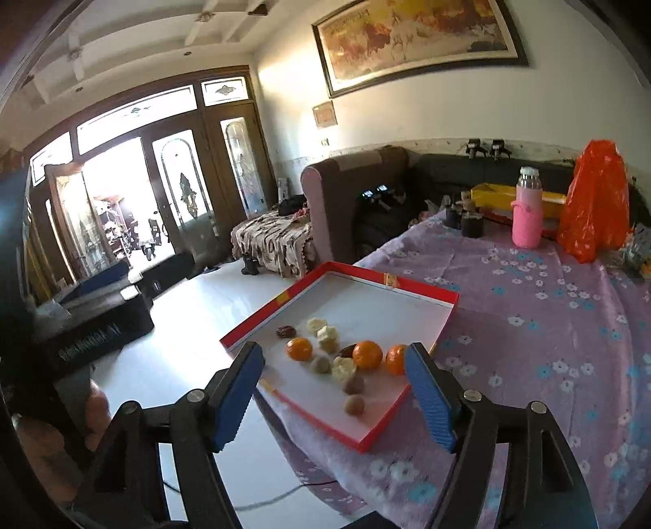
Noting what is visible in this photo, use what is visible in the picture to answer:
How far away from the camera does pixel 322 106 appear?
2242mm

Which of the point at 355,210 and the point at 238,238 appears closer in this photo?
the point at 355,210

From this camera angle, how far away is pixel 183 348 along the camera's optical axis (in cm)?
159.6

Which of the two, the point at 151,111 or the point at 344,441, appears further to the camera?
the point at 151,111

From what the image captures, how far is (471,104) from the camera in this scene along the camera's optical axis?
1288 mm

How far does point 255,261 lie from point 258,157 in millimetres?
1679

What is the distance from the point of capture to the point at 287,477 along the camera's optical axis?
0.76 meters

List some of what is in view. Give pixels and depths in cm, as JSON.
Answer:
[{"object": "table", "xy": [529, 293], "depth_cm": 33.8}]

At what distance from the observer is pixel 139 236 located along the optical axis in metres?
2.41

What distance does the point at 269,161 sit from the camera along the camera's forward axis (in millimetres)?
3241

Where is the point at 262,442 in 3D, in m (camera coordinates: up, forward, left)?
(-0.724, 0.916, 0.312)

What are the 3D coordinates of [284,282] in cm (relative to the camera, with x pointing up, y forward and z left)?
(-1.8, 219.0, 42.5)

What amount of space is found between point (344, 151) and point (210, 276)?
2.05m

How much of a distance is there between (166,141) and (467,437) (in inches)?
133.65

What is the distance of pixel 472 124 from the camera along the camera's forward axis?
1.37 metres

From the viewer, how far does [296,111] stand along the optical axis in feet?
8.28

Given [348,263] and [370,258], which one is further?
[348,263]

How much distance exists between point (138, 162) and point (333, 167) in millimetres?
2486
